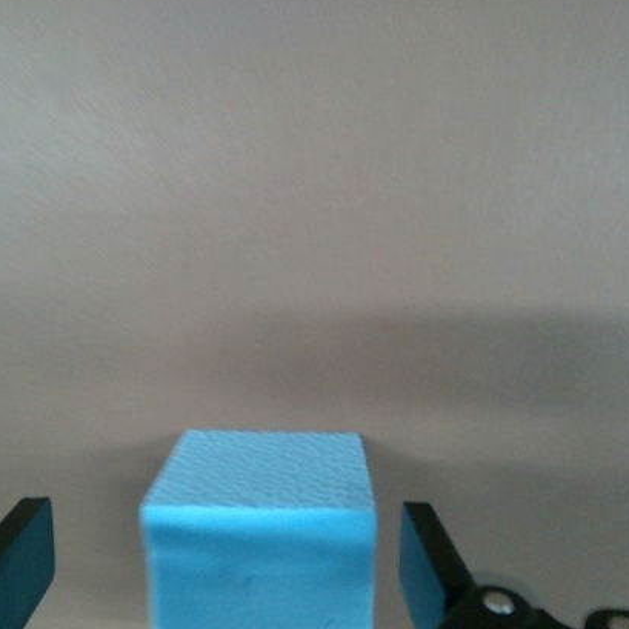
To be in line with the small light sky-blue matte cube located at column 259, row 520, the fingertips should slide 0.8 centimeters to the right.
